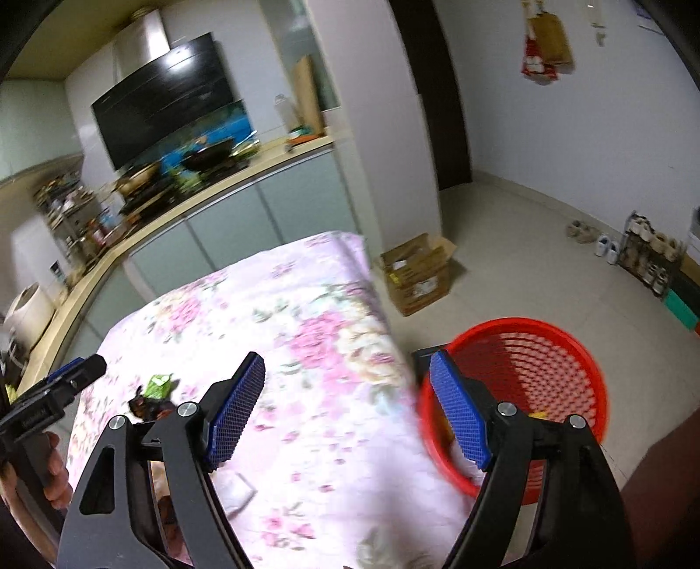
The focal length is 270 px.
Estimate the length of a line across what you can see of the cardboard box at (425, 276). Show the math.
Physical size ≈ 29.7 cm
Endpoints: (407, 241), (437, 299)
Size in pixels = √((437 − 407)² + (299 − 241)²) = 65 px
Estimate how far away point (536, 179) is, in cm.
152.6
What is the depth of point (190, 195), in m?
1.06
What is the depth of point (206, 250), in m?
1.14
